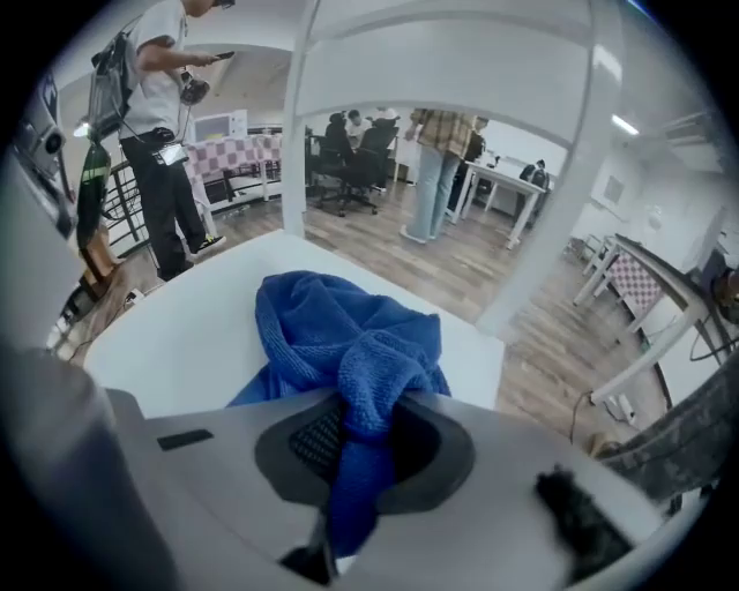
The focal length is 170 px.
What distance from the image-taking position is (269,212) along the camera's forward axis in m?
1.61

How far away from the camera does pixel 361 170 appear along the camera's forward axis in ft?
4.94

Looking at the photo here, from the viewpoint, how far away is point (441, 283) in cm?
98.7

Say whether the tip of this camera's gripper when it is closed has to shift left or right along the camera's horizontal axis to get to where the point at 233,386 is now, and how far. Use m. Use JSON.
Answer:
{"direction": "left", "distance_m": 0.099}

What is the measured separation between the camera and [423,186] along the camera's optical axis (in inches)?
43.52

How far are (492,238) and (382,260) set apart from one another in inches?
67.12

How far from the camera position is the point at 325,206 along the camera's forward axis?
189.1cm

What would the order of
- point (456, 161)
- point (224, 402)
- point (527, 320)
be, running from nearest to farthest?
point (224, 402) → point (527, 320) → point (456, 161)

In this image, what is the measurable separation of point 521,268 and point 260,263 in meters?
0.30

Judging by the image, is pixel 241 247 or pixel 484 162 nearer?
pixel 241 247

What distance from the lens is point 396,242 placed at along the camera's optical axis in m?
1.31

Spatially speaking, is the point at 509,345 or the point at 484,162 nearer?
the point at 509,345

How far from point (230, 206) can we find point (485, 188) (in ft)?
16.63

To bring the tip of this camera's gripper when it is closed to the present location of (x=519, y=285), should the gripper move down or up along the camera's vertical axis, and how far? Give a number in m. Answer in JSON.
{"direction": "up", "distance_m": 0.062}

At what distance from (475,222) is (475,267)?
5.327ft

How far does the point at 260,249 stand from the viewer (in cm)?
24.0

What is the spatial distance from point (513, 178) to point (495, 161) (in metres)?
0.53

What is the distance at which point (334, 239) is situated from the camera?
4.055ft

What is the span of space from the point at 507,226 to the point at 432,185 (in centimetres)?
266.0

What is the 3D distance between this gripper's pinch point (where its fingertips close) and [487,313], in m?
0.14

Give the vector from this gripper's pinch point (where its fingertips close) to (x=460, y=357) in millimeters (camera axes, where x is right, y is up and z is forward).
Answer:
(87, -3, 37)

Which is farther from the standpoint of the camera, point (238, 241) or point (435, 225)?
point (435, 225)

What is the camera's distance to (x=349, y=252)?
1.12 metres

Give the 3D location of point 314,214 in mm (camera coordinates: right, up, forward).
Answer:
(-596, 843, 1650)

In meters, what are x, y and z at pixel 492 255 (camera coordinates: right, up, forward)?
(1.142, 0.378, 1.435)

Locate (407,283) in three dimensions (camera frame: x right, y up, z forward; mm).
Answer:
(192, 66, 941)

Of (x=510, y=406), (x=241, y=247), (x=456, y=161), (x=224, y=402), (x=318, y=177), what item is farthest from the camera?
(x=318, y=177)
